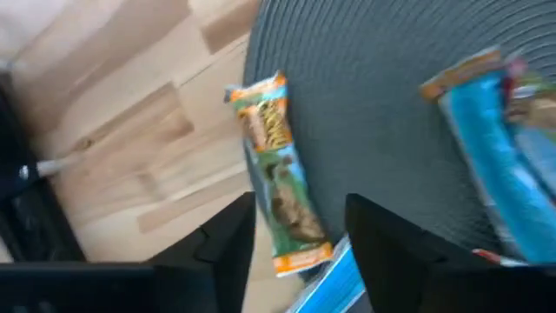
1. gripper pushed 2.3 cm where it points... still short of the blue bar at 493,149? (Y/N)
Y
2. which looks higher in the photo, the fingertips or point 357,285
the fingertips
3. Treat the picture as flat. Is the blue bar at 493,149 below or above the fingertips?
above
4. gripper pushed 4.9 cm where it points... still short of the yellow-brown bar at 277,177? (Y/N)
Y
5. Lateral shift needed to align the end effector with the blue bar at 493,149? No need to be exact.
11 cm to the right
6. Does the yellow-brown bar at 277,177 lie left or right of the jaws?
left
